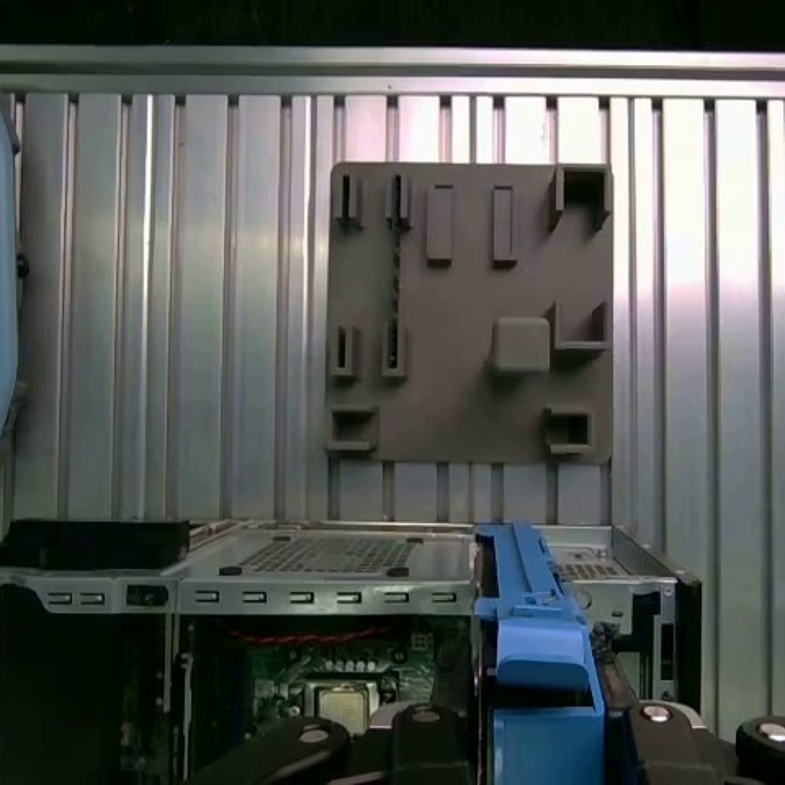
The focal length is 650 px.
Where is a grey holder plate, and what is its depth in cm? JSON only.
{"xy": [471, 278], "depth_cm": 46.4}
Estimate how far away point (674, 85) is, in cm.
48.2
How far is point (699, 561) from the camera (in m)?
0.472
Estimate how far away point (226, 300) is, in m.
0.471
